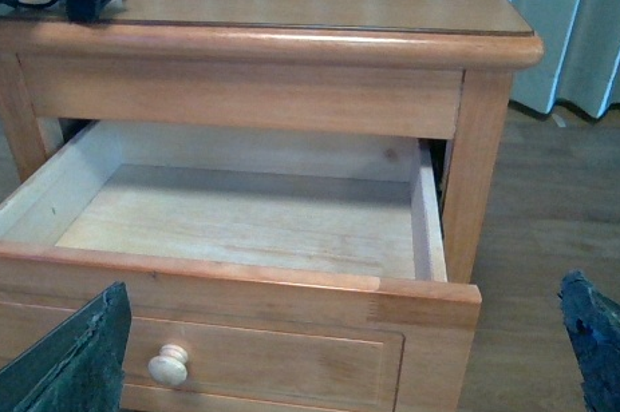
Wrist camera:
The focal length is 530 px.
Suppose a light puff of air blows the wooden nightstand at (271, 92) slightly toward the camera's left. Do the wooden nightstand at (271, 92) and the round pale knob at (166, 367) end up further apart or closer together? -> Closer together
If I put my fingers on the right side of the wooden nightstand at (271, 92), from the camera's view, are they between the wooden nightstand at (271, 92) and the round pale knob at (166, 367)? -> No
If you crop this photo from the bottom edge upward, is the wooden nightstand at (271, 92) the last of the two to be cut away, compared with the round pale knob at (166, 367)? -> Yes
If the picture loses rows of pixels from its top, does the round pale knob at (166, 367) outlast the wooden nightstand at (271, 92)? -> Yes
